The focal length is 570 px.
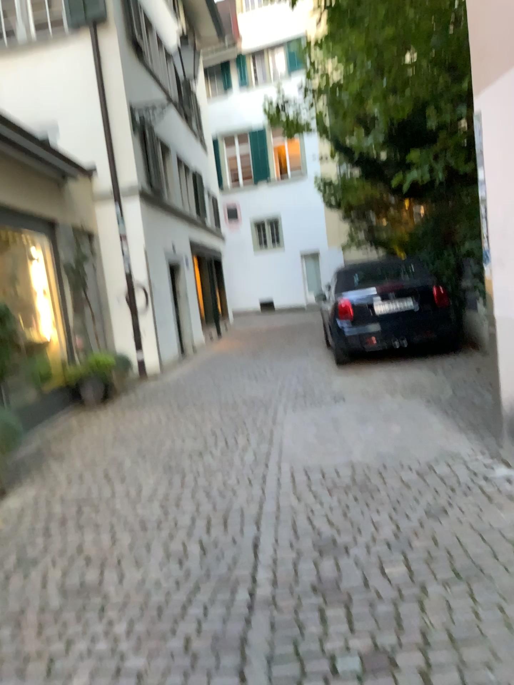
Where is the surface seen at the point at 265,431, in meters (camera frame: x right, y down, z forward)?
(0.08, 0.82, 4.89)

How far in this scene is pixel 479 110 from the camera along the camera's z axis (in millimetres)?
3258

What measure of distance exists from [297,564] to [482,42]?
112 inches

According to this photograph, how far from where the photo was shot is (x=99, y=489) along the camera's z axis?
3785 millimetres

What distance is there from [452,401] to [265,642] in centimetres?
340

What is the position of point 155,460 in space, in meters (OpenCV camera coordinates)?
(-0.76, 0.94, 4.32)

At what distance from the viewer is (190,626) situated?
219cm

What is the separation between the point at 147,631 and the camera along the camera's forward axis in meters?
2.18

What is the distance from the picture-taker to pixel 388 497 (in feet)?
10.4

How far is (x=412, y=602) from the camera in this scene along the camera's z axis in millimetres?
2164

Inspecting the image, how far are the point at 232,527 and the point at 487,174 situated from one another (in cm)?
241

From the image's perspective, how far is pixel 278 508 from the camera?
324cm

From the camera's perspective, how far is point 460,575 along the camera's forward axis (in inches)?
90.7

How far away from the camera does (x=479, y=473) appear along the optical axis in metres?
3.31

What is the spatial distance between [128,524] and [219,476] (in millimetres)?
824

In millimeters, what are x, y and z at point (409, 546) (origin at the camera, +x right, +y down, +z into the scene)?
(696, 955, 2592)

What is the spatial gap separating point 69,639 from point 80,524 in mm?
1133
